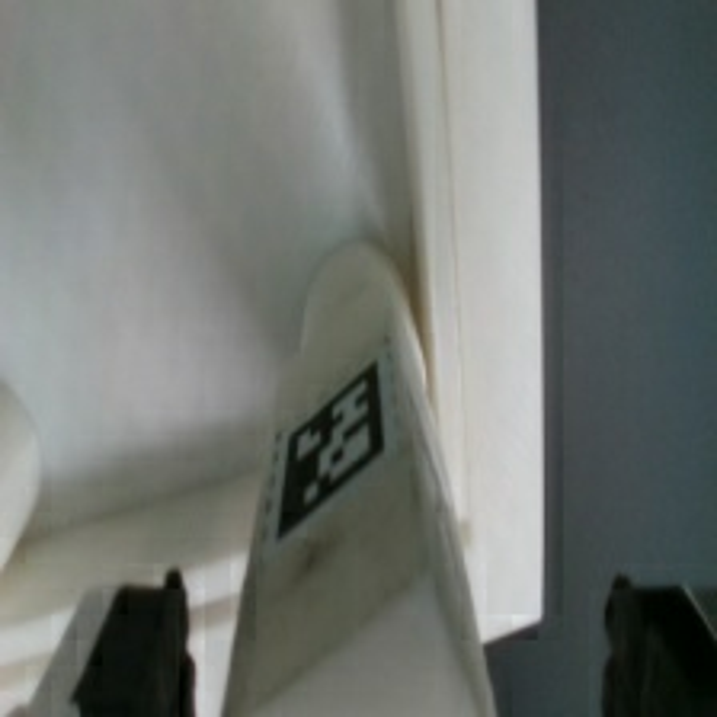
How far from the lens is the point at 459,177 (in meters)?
0.12

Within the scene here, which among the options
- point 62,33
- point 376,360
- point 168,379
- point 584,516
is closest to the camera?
point 376,360

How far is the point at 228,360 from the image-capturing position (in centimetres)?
15.1

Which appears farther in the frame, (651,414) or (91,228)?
(651,414)

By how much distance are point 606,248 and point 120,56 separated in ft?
0.46

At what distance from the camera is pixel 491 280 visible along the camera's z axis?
0.400 ft

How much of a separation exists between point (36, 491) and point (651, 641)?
0.16m

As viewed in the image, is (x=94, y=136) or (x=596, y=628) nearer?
(x=94, y=136)

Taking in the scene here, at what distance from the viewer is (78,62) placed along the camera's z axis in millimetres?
131

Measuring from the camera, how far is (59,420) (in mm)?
151

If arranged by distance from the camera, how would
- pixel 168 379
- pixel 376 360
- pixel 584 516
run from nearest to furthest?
pixel 376 360
pixel 168 379
pixel 584 516

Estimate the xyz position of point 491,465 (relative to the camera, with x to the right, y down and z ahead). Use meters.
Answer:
(0.034, 0.017, 0.133)

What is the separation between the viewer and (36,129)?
5.26 inches

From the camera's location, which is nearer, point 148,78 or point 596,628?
point 148,78

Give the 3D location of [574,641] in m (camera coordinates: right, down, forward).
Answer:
(0.077, 0.060, 0.186)

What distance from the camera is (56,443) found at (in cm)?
15.3

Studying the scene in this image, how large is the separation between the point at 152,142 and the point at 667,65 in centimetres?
14.3

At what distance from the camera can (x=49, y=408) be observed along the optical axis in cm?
15.1

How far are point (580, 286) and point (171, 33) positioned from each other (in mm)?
124

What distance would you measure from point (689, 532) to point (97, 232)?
0.654 feet

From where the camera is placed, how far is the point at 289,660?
6.5cm

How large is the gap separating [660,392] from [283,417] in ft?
0.42

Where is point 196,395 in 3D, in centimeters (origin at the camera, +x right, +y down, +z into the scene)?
(-5.0, 0.7, 15.2)
